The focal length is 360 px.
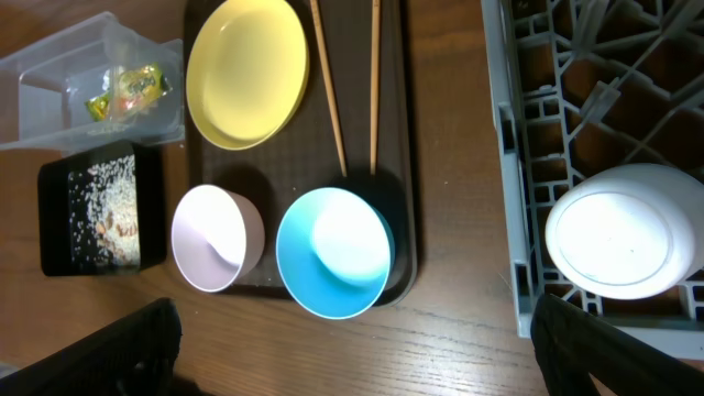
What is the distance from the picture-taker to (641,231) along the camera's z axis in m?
0.154

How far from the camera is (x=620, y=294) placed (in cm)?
16.4

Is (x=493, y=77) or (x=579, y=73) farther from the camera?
(x=579, y=73)

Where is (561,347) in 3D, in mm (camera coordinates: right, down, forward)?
(50, 35, 82)

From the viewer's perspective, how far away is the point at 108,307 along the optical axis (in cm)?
56.4

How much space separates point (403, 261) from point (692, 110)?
0.787 ft

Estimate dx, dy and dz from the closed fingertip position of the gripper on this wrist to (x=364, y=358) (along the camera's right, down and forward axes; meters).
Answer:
(0.016, 0.130, 0.268)

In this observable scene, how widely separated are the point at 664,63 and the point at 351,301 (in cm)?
30.6

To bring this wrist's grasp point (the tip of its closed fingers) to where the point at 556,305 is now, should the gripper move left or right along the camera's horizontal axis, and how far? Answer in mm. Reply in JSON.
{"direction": "right", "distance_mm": 51}

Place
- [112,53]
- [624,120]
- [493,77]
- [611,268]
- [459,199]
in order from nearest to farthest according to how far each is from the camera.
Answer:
1. [611,268]
2. [493,77]
3. [624,120]
4. [459,199]
5. [112,53]

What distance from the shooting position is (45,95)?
0.586 m

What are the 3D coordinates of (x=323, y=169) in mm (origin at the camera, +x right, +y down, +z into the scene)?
(-26, -28, 383)

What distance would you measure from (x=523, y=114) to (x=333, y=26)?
0.214 m

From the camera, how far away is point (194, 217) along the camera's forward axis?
430mm

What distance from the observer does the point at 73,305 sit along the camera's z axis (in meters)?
0.610

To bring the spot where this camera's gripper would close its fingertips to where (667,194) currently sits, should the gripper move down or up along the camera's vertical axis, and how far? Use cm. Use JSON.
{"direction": "up", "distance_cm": 3.6}

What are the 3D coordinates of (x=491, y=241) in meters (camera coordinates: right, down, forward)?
(0.123, 0.039, 0.309)

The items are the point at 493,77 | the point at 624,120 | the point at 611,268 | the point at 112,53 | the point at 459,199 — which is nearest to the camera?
the point at 611,268

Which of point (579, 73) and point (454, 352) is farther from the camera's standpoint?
point (454, 352)

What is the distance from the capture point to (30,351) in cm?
67.7

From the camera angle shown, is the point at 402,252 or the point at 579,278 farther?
the point at 402,252

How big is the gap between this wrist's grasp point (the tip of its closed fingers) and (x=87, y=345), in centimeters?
5.7

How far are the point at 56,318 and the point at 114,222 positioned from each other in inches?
10.03

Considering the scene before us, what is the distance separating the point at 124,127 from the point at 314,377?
0.368m

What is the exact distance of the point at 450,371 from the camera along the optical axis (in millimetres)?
323

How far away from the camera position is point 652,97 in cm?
25.2

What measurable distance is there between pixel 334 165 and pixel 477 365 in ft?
0.759
